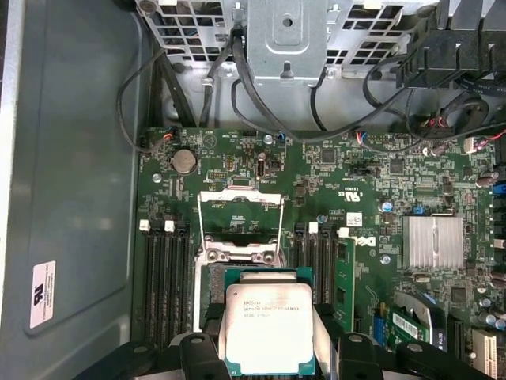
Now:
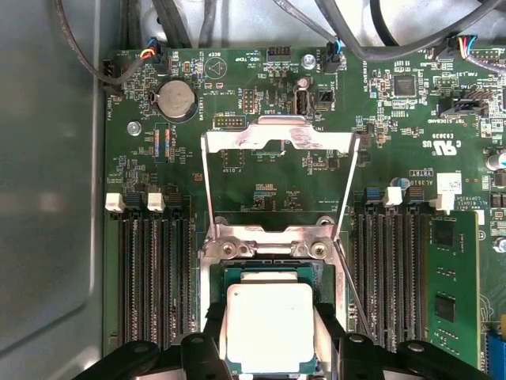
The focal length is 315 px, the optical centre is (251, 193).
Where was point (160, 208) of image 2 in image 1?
[172, 230]
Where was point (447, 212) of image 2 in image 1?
[343, 238]
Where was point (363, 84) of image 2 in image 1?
[302, 154]
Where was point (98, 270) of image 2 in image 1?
[131, 266]
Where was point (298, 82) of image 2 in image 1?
[259, 154]
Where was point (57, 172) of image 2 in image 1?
[114, 208]
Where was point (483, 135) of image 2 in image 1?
[377, 189]
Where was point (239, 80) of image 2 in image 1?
[224, 149]
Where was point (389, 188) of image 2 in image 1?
[310, 223]
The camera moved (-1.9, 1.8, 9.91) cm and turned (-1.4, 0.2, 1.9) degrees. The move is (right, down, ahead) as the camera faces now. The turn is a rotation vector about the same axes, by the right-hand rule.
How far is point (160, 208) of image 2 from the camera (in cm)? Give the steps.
In image 1: (172, 230)
Lens distortion: small
With the camera's turn undone = (172, 230) rotated by (1.4, -0.2, -1.9) degrees = (172, 225)
Parallax in y = 225 - 208 = 17 px
Pixels from centre = 225 - 193 = 32 px
Depth = (focal length × move down - pixels from centre × move ahead) / parallax = (315 × 1.8 - 32 × 9.91) / 17 = (567 - 317.12) / 17 = 249.88 / 17 = 14.7 cm
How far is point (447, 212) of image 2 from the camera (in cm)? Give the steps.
In image 1: (343, 238)
Lens distortion: small
With the camera's turn undone = (343, 238) rotated by (1.4, -0.2, -1.9) degrees = (343, 227)
Parallax in x = 343 - 447 = -104 px
Pixels from centre = 343 - 251 = 92 px
Depth = (focal length × move right - pixels from centre × move ahead) / parallax = (315 × (-1.9) - 92 × 9.91) / (-104) = (-598.5 - 911.72) / (-104) = -1510.22 / (-104) = 14.5 cm
